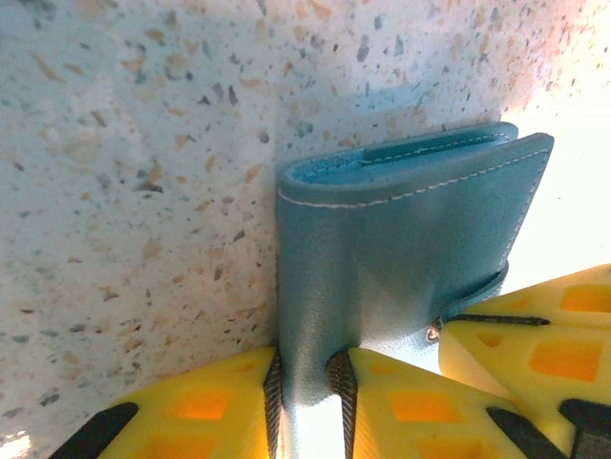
What is the true 3D distance from pixel x=78, y=190 to pixel x=541, y=25?
121 mm or so.
Is pixel x=548, y=256 further away from the camera than the card holder near x=382, y=249?
yes
Checking: how far is pixel x=78, y=190 from my camera right now?
About 51 mm from the camera.
Identify whichever of pixel x=344, y=225 and pixel x=541, y=25 lies farther from the camera.
Pixel x=541, y=25 sits farther back.
